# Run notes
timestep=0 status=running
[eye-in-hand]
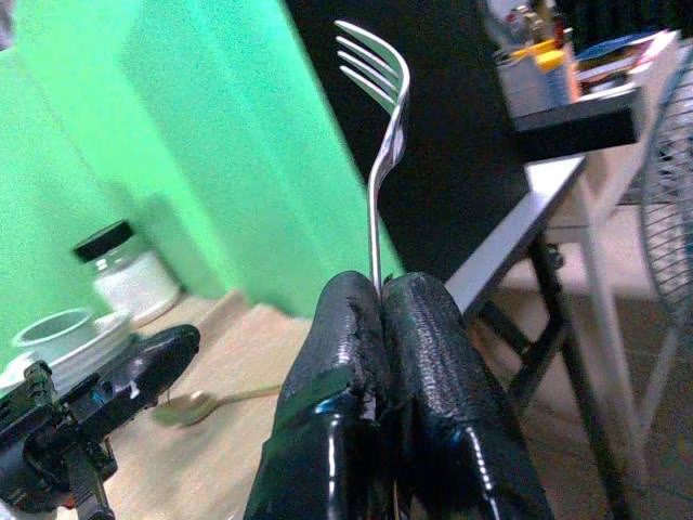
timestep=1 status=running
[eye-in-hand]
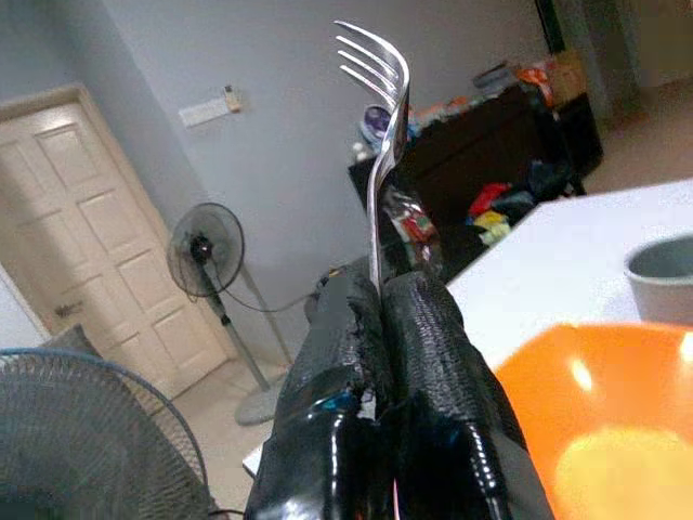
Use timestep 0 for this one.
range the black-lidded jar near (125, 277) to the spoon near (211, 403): 0.303 m
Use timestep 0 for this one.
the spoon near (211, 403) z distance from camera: 0.434 m
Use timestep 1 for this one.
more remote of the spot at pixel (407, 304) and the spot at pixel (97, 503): The spot at pixel (97, 503)
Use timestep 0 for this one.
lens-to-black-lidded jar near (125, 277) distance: 0.638 m
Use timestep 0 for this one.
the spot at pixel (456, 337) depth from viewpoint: 0.070 m
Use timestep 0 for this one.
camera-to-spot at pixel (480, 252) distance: 0.475 m
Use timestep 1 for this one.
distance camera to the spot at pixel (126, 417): 0.571 m
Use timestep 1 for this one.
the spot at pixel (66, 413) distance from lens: 0.539 m
